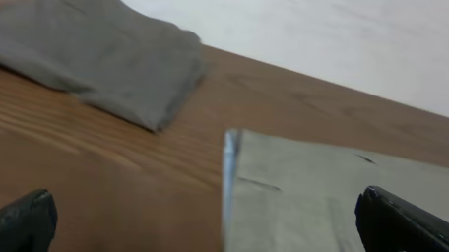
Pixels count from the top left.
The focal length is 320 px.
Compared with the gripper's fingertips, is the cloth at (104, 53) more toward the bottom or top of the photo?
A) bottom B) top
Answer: B)
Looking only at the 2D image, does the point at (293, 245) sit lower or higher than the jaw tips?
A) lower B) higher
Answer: A)
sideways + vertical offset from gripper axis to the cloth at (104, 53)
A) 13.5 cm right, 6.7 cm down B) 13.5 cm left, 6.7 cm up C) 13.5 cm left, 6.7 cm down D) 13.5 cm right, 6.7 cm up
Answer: C)
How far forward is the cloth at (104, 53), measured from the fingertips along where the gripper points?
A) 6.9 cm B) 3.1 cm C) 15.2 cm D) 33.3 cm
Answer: D)
